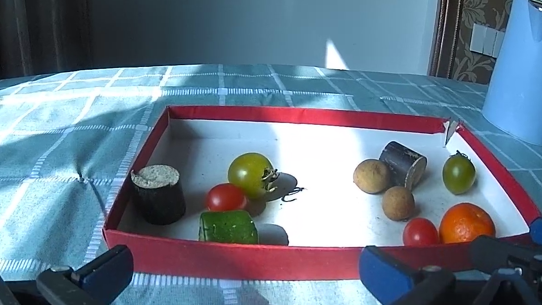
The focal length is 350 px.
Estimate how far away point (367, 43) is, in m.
1.017
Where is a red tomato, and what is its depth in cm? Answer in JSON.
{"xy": [224, 198], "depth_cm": 22.8}
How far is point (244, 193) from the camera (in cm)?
23.8
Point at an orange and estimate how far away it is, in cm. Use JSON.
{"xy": [465, 221], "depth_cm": 19.8}
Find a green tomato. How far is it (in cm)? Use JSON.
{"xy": [252, 173], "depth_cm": 24.6}
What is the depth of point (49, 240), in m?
0.209
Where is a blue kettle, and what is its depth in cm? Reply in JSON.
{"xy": [527, 91], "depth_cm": 38.8}
